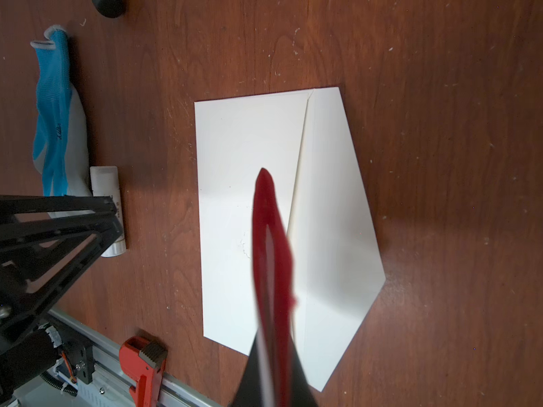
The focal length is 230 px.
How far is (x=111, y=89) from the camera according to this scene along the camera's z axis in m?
0.25

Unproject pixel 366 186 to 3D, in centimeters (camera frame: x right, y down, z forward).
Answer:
(6.4, -1.1, 15.5)

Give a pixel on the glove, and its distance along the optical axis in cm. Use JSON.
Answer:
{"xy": [58, 116], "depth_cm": 28.5}

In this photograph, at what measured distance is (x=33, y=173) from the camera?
0.37 m

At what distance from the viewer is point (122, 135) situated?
0.26m

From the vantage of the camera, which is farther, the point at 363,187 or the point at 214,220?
the point at 214,220

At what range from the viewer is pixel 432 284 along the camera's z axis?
14.7 centimetres

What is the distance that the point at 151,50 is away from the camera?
219 mm

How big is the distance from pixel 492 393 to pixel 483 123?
0.15 metres

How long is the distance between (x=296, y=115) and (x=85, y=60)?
0.27m

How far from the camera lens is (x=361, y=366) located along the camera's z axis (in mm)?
177

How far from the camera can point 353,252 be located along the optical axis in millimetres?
165

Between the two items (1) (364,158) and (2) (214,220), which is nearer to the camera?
(1) (364,158)

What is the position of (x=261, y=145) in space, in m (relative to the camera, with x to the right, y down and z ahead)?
(-0.008, -0.044, 0.183)

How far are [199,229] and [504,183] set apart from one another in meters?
0.23

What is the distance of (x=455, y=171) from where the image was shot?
5.24 inches

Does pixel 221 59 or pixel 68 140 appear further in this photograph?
pixel 68 140

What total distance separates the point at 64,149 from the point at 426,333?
0.40 metres
